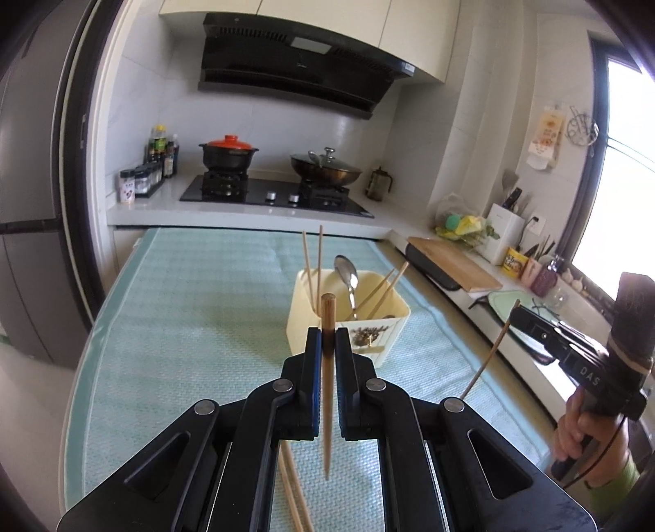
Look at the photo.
wok position in the image: 325,170
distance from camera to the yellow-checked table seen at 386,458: no yellow-checked table visible
red-lidded pot pixel: 229,154
teal mat pixel: 196,310
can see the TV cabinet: no
cutting board position in the image: 455,264
